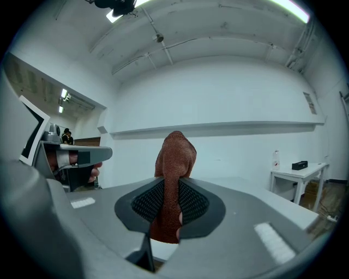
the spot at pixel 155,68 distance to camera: 1.5 meters.
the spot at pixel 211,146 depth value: 1.1 meters.
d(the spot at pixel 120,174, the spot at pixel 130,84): 2.2 meters.
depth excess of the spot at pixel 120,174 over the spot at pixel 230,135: 0.5 meters.
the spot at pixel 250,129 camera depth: 0.9 meters.
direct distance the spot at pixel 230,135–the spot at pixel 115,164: 2.3 meters.
